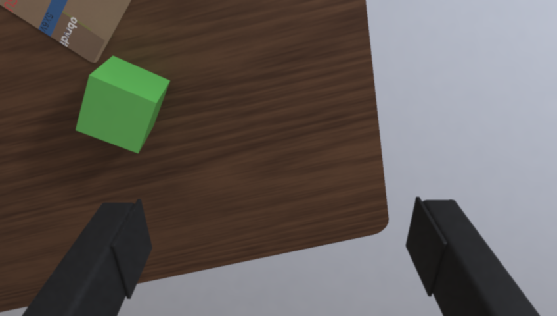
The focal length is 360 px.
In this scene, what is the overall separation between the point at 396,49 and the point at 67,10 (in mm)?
171

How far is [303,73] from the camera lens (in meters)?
0.202

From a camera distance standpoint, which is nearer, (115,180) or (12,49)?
(12,49)

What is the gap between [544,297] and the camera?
32.1cm

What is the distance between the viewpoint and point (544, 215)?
0.880ft

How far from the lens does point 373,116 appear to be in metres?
0.218

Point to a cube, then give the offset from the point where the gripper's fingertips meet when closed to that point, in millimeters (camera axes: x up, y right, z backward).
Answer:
[121,104], offset (46, -76, -63)

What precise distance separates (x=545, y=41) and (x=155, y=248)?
282mm

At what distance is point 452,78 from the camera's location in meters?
0.208

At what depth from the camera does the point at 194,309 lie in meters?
0.308

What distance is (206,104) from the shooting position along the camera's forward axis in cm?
20.9

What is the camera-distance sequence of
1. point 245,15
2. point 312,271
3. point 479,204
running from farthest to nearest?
point 312,271
point 479,204
point 245,15

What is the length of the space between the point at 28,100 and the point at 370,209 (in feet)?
0.737

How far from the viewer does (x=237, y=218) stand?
0.839 ft

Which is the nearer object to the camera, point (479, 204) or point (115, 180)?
point (115, 180)

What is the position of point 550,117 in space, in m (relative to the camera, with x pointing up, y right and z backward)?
(0.025, 0.170, -0.224)

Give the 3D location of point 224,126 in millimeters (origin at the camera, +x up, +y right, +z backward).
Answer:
(19, -33, -217)
